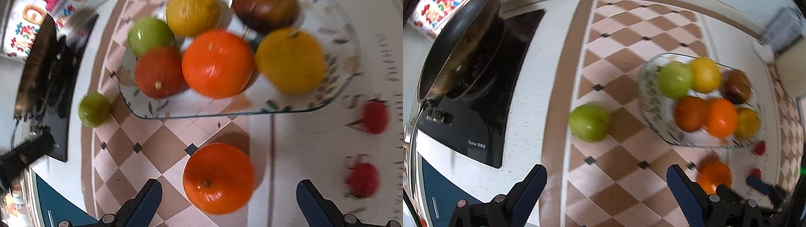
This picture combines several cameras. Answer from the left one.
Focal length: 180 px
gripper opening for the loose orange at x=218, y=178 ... 59 mm
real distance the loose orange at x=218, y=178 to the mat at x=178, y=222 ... 105 mm
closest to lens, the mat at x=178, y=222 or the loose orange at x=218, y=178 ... The loose orange
